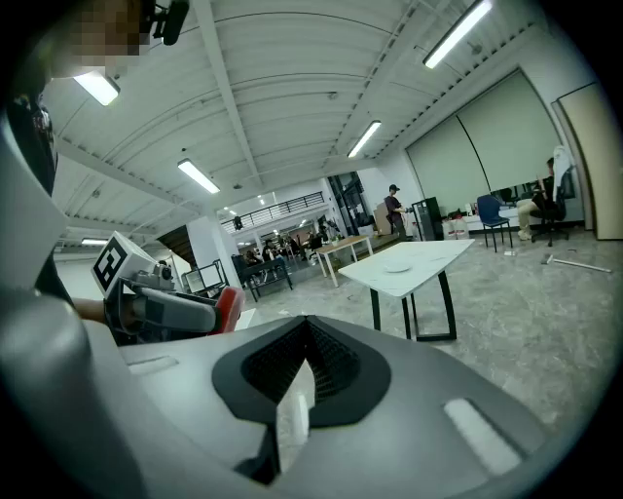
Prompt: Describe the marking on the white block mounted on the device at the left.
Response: It has a black-and-white square marker pattern, like a fiducial tag.

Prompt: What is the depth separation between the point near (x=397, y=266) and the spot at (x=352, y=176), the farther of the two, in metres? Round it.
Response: 4.2 meters

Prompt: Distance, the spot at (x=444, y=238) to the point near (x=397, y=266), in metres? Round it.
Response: 3.3 meters

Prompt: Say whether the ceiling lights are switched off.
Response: No, they are on.

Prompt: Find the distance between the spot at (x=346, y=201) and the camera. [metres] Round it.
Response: 5.1 meters

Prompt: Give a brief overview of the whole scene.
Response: A wide-angle view shows a large indoor workspace with a white ribbed ceiling, bright strip lights and a grey floor. Several tables stand in the room, and people are sitting or standing farther back. Gripper jaws are visible in the foreground.

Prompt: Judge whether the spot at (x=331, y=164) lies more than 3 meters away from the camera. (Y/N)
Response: Y

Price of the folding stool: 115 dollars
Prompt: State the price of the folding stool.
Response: The folding stool costs 115 dollars.

